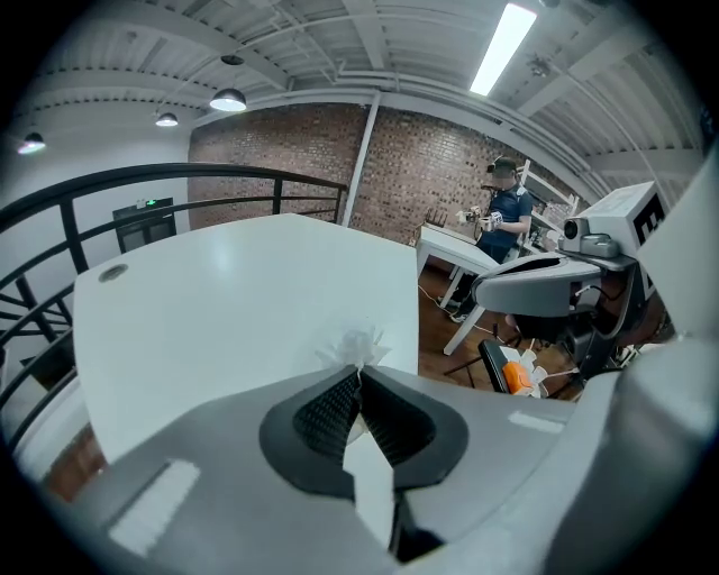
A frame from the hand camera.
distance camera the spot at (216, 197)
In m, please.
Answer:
about 3.455 m
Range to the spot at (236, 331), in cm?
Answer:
about 17.1 cm
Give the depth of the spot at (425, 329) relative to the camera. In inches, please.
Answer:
about 57.5 in
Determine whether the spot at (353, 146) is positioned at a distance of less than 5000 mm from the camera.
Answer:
yes
